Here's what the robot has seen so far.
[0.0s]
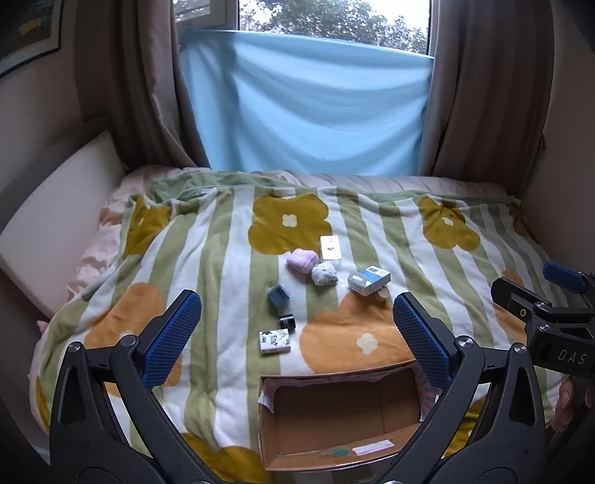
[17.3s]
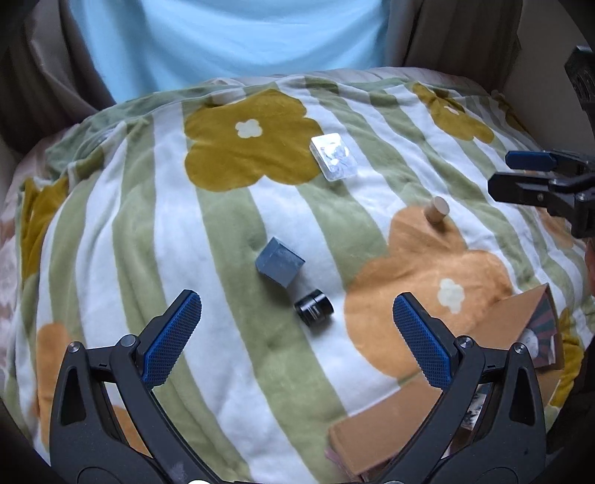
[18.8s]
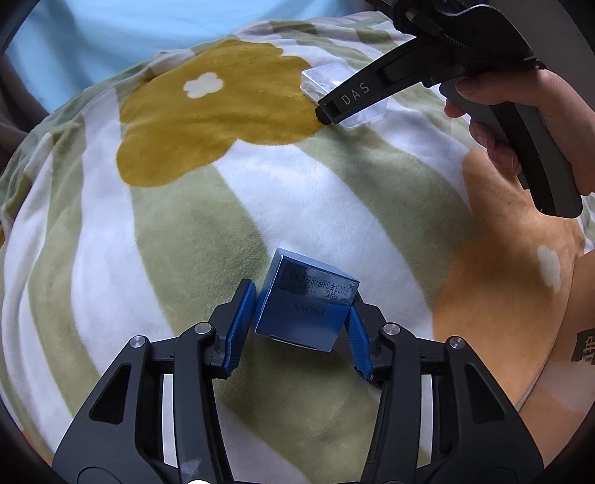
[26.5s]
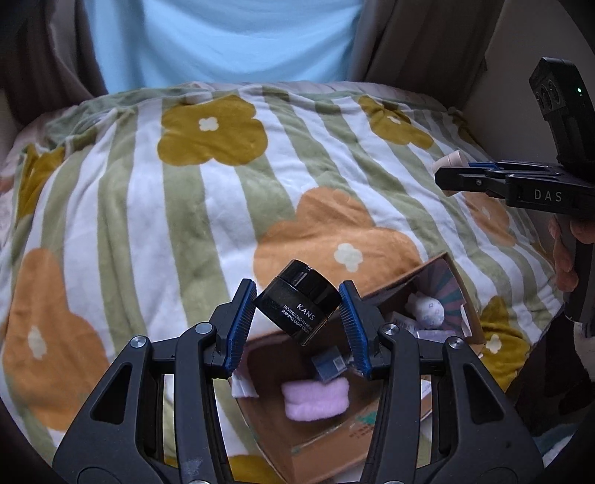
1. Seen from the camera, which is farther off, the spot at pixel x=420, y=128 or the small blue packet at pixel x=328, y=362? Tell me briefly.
The spot at pixel x=420, y=128 sits farther back.
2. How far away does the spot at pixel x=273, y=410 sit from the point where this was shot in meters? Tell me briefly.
0.231 meters, roughly.
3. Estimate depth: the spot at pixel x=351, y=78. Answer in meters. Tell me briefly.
Estimated at 0.856 meters.
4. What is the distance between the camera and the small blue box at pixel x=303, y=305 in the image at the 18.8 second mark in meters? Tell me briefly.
About 0.096 meters.
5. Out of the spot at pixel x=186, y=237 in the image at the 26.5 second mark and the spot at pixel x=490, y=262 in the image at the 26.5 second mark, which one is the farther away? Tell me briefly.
The spot at pixel x=490, y=262 in the image at the 26.5 second mark is deeper.
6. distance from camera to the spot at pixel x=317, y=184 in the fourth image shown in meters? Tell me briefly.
Looks like 0.461 meters.
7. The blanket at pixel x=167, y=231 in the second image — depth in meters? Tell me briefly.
Roughly 0.275 meters from the viewpoint.
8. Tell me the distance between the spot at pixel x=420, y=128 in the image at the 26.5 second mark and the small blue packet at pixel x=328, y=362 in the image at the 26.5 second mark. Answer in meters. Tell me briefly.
I get 0.815 meters.
